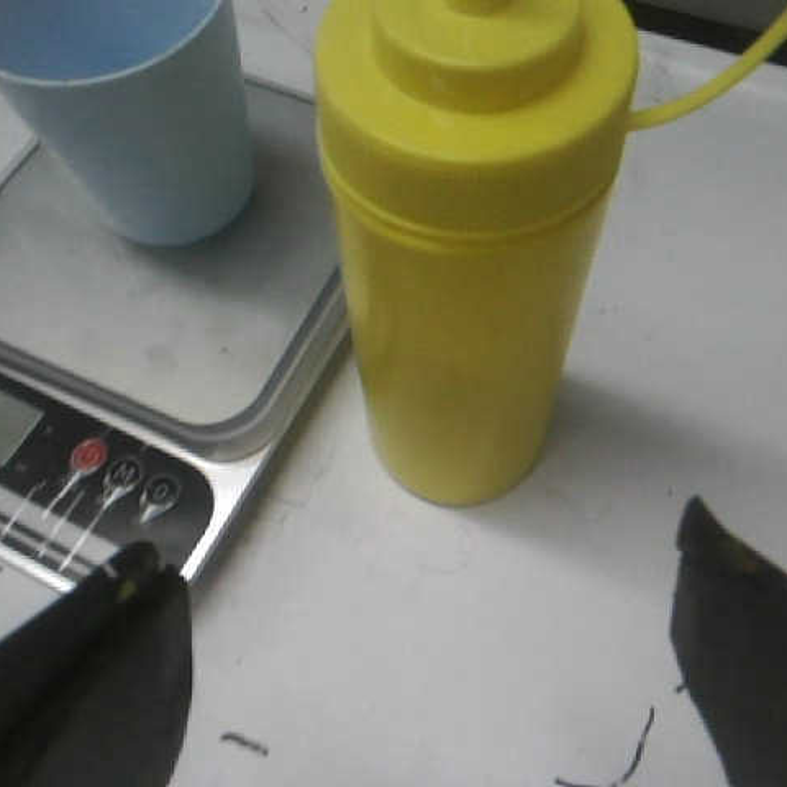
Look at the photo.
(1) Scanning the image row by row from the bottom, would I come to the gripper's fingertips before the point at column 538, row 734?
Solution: No.
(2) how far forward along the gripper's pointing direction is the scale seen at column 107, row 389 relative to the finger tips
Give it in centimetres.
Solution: ~14.9 cm.
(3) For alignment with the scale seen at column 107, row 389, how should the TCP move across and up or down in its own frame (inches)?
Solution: Left 4.1 in, then down 1.1 in.
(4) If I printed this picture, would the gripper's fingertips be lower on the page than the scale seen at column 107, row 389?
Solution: Yes.
